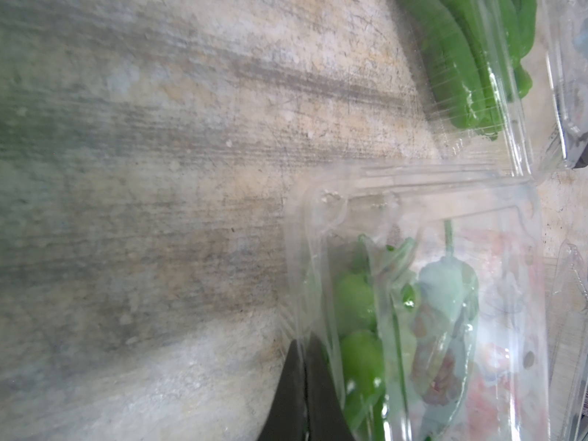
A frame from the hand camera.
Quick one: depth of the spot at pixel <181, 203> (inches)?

4.4 in

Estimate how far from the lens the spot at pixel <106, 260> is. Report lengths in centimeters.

10.1 cm

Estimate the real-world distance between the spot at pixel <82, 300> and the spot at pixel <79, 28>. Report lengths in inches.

3.7 in

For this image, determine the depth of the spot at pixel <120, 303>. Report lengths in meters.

0.104 m

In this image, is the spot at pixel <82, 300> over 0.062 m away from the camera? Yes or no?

yes

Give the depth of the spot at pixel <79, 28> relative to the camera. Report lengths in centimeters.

9.3 cm

